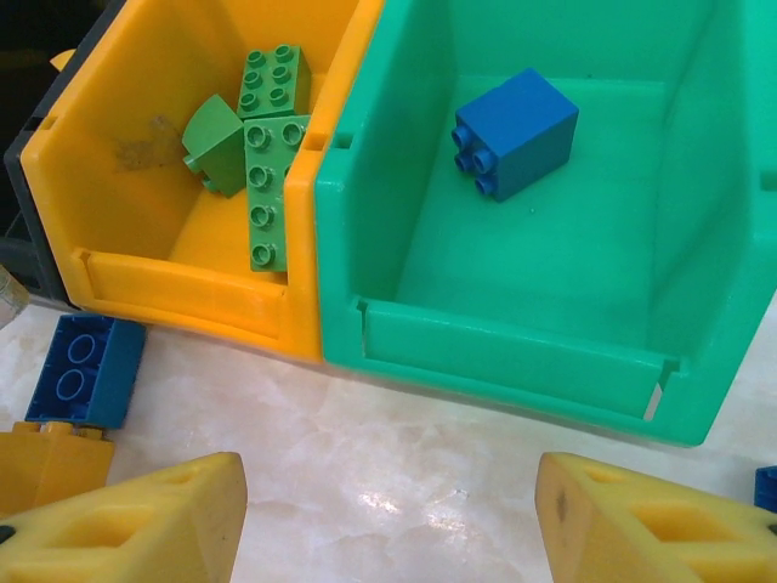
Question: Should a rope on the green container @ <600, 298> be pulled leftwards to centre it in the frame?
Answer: Yes.

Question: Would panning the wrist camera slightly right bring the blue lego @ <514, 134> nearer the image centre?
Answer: Yes.

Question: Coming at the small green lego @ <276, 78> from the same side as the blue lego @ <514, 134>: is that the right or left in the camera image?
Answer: Right.

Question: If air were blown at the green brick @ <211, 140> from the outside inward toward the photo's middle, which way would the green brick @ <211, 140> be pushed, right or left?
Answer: Right.

